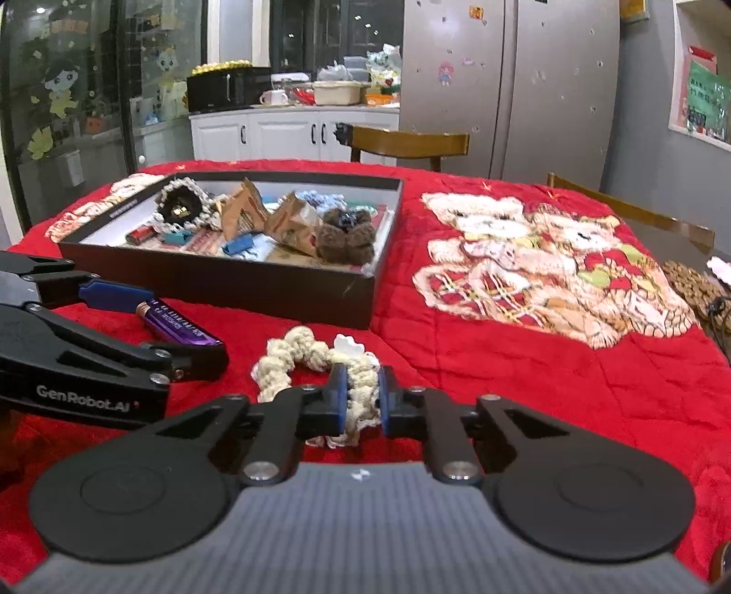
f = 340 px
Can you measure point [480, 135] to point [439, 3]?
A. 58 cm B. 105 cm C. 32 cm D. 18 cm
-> A. 58 cm
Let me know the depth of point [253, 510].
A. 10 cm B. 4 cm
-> B. 4 cm
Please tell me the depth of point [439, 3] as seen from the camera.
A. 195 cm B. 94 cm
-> B. 94 cm
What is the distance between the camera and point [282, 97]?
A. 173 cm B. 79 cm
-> A. 173 cm
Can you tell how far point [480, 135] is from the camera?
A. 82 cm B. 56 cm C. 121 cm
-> C. 121 cm
